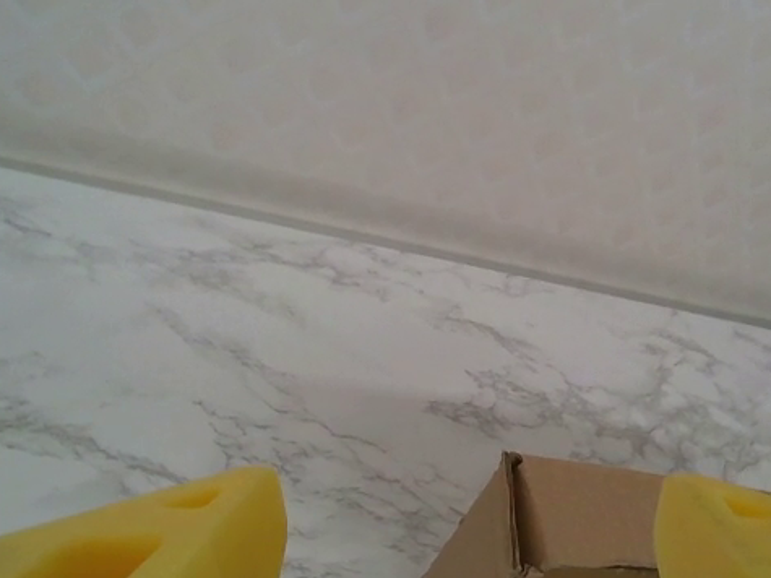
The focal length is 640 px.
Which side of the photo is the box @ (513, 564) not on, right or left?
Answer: left
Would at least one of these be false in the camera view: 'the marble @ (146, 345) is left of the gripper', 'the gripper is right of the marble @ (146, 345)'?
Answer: no
